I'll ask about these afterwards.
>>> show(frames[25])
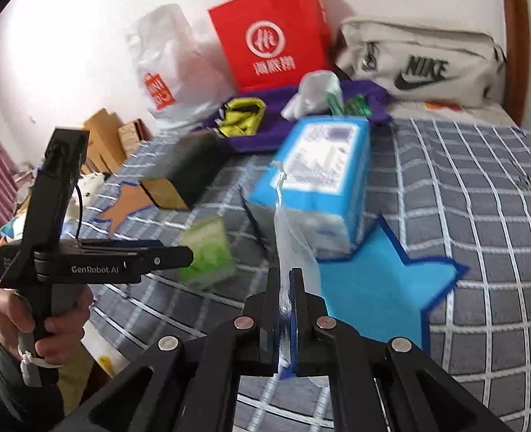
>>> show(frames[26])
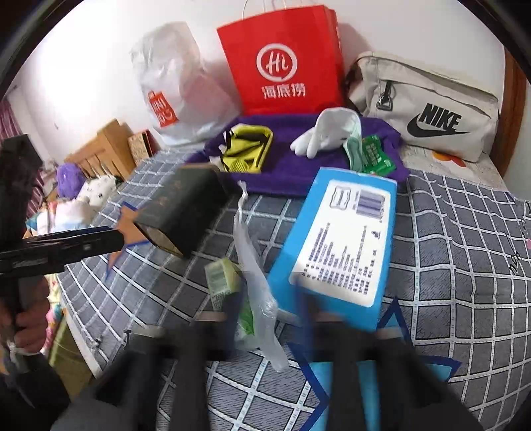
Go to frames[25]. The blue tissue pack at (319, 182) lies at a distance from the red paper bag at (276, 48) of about 0.389m.
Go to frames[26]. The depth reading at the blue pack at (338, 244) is 0.151m.
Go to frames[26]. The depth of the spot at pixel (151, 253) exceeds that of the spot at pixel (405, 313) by 0.115m.
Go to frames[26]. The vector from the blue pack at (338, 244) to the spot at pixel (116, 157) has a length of 1.041m.
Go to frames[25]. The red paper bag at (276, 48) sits 0.419m from the camera.
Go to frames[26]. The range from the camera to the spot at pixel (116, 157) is 0.737m.
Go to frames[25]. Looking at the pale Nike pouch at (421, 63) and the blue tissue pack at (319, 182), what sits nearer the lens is the blue tissue pack.
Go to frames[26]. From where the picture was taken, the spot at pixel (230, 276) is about 0.158m away.
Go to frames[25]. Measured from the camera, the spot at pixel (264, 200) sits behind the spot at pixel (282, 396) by 0.071m.
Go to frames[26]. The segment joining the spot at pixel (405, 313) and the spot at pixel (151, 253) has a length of 0.330m.
